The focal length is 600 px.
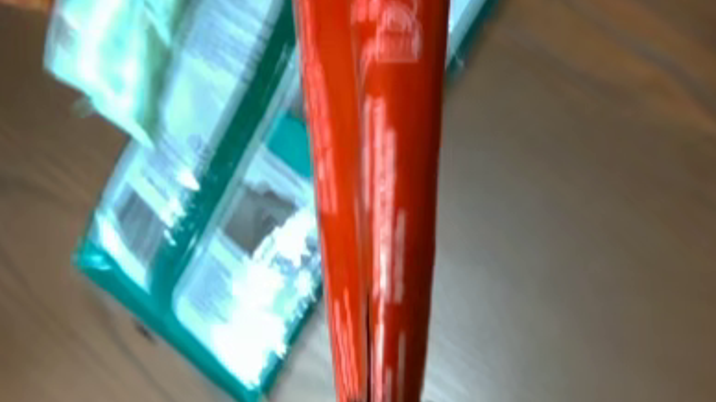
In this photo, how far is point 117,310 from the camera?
350 millimetres

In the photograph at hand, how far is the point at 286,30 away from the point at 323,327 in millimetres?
139

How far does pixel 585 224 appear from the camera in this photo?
23.9 centimetres

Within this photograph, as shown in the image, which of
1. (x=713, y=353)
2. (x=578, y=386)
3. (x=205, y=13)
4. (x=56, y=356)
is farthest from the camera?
(x=56, y=356)

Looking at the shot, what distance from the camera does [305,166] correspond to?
10.66 inches

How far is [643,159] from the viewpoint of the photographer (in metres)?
0.228

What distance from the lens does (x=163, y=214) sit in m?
0.308

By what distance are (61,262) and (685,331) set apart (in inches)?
13.28

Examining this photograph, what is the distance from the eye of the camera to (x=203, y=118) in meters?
0.292

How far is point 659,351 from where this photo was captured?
0.760 feet

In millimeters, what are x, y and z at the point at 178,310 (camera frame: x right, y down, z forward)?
(-94, 58, 314)

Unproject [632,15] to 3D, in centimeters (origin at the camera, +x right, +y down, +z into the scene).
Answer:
(10.3, -6.9, 22.5)

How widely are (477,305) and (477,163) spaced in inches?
2.45

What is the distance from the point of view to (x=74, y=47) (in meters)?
0.305

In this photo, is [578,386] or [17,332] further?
[17,332]

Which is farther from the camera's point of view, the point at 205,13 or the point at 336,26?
the point at 205,13

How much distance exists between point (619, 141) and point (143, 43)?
21.8 centimetres

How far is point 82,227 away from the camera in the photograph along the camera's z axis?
1.163 ft

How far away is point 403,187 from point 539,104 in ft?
0.606

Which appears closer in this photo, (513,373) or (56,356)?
(513,373)

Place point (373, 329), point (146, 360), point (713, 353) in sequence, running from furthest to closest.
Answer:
point (146, 360)
point (713, 353)
point (373, 329)

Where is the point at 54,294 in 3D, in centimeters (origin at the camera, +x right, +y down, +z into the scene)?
(-18.7, 5.8, 37.1)

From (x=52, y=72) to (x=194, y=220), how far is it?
0.439ft
